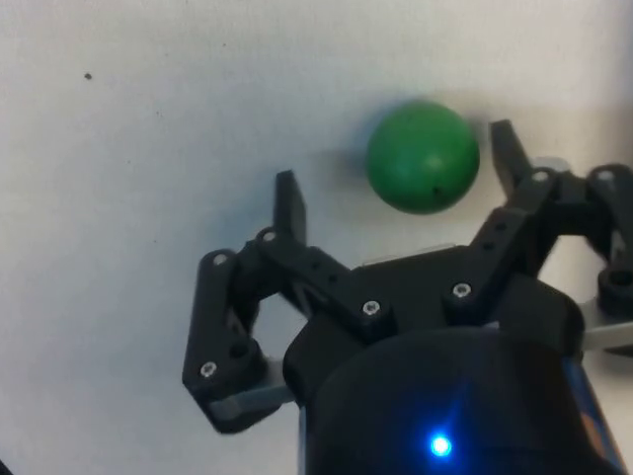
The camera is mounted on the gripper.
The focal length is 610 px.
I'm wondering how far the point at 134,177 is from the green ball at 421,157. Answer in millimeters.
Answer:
approx. 133 mm
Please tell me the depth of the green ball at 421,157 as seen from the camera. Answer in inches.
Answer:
approx. 8.8 in
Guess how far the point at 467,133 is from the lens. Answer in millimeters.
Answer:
approx. 231 mm
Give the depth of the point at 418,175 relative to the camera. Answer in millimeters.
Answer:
approx. 225 mm
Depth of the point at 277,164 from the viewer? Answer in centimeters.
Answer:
approx. 27.3 cm
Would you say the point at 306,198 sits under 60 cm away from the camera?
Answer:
yes
